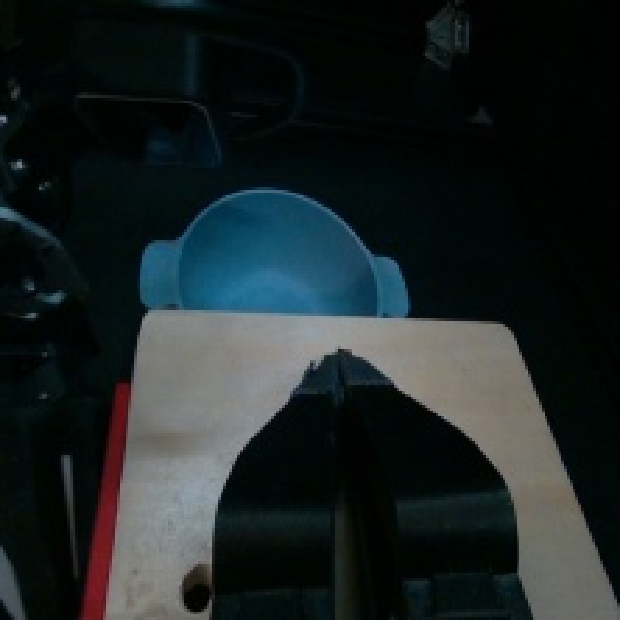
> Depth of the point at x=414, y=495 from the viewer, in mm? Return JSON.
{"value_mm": 74}
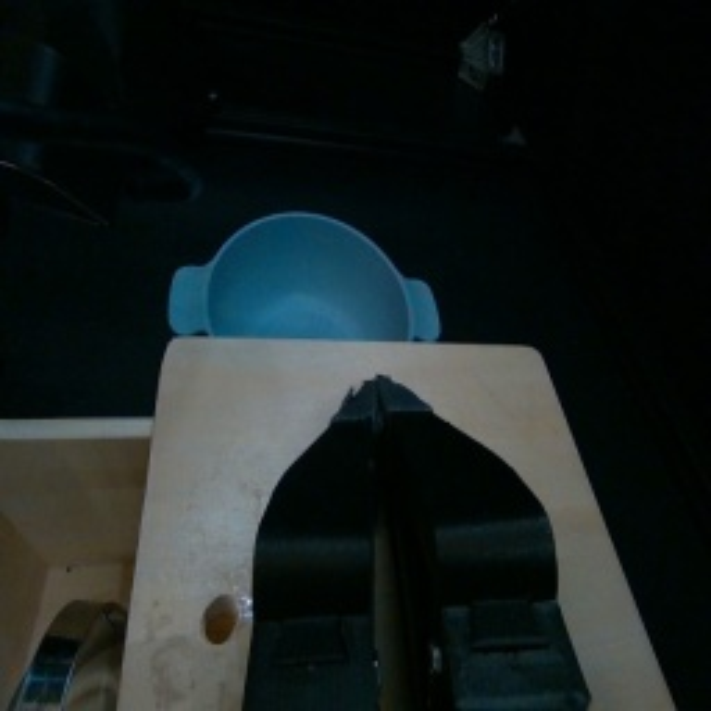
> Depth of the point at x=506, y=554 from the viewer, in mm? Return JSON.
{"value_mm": 72}
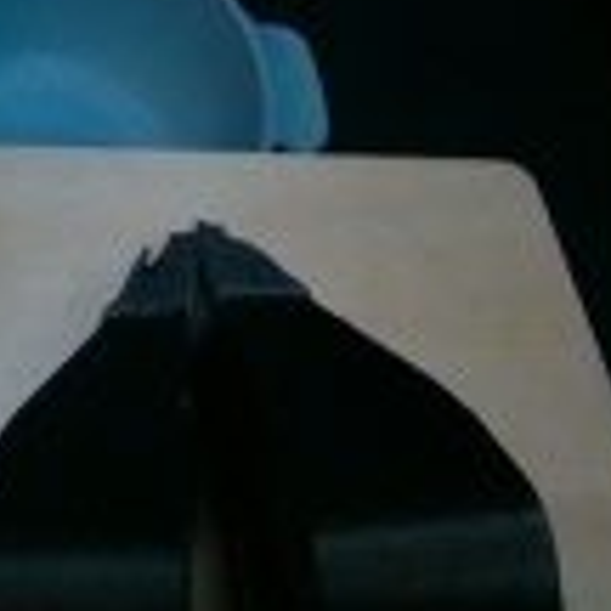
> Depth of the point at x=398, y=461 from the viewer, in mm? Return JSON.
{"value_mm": 86}
